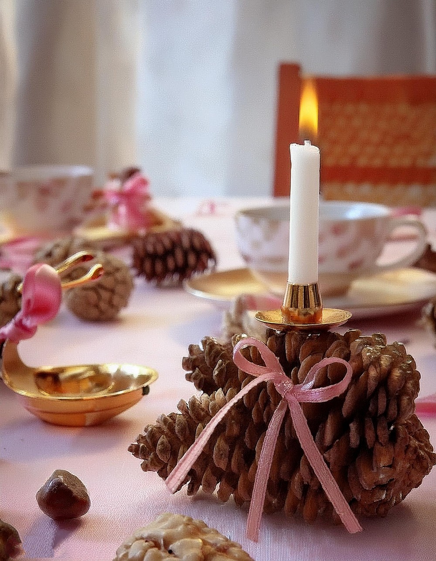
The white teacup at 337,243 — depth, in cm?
72.9 centimeters

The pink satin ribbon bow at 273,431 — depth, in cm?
46.8 centimeters

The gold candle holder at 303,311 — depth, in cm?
47.3 centimeters

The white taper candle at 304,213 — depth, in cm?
46.9 centimeters

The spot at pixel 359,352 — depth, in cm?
47.5 centimeters

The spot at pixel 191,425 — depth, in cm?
48.7 centimeters

